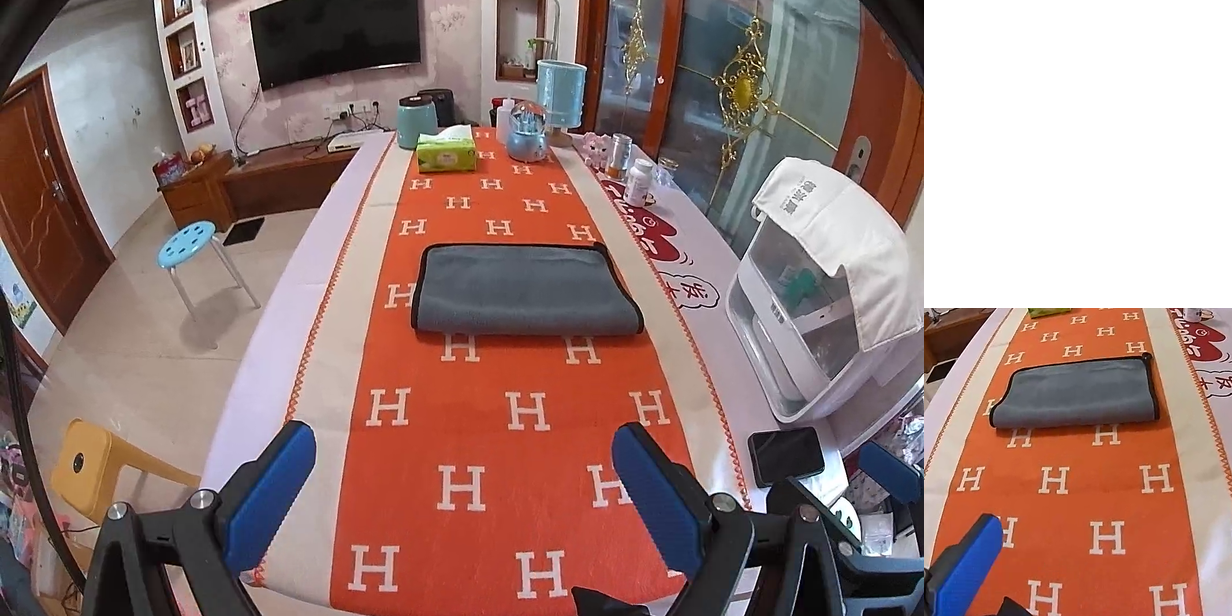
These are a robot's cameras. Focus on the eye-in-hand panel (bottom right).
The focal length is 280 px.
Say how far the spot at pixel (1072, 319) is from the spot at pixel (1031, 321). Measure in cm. ~13.5 centimetres
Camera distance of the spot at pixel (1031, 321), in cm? ~76.5 centimetres
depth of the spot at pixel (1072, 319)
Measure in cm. ~72.5 centimetres
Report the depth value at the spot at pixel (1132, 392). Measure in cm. ~46.0 centimetres
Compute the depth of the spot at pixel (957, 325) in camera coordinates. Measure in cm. ~203.8 centimetres
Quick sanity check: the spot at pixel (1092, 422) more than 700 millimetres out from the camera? no
